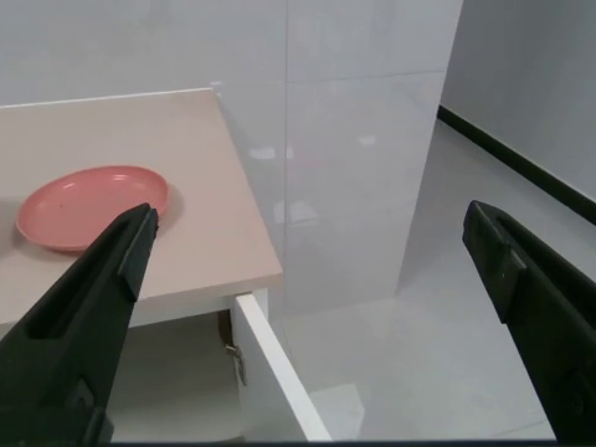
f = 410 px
From where the camera stands, is pixel (333, 49) or the cabinet door near (279, 371) closer?

cabinet door near (279, 371)

What is the true 3D distance from the cabinet door near (279, 371) to pixel (311, 356), in centimeters? Number only.

83

Would you say pixel (394, 271) or pixel (504, 375) is farther from the camera?

pixel (394, 271)

Checking: how far is pixel (296, 93) from my camera right now, in centimeters? Number only.

93

What's the distance from my viewpoint to pixel (147, 365), in centimeters? Number only.

69

Pixel (394, 271) from pixel (504, 375), distance, in centimeters? Number only.

44

depth of pixel (311, 356)
Use centimeters. Number only.

114

Range to pixel (316, 205), in centimeters? Number only.

114

